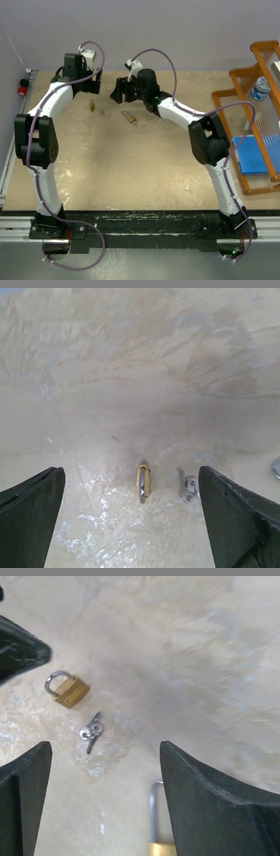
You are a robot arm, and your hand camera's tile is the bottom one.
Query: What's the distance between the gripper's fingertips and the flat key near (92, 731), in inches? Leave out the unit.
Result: 5.3
